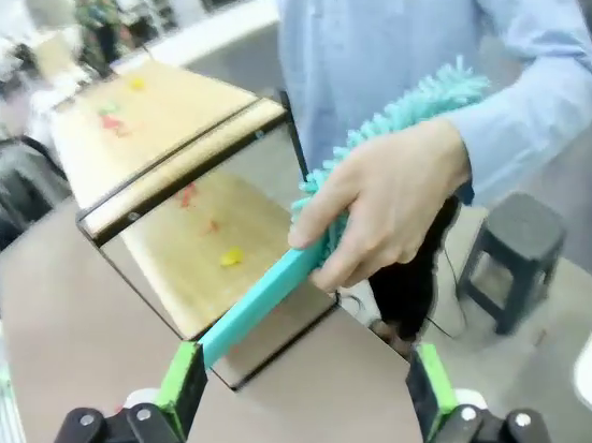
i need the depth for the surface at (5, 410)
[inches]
27.3 in
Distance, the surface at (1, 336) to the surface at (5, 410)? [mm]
236 mm
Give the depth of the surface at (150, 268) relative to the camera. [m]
0.490 m
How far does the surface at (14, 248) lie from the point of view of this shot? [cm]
90.2 cm
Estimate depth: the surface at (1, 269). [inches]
33.6 in
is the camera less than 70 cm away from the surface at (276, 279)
Yes
